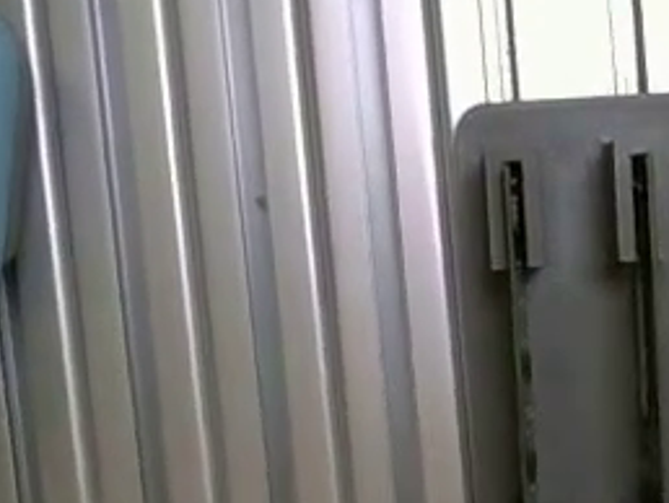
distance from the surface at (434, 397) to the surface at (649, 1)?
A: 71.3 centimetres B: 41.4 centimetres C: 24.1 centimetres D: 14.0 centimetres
D
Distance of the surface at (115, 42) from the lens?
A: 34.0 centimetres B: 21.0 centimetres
A
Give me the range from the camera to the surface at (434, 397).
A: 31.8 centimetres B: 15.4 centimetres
A
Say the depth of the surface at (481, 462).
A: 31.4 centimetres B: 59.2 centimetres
A
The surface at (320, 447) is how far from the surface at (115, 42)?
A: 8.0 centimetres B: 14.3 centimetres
B
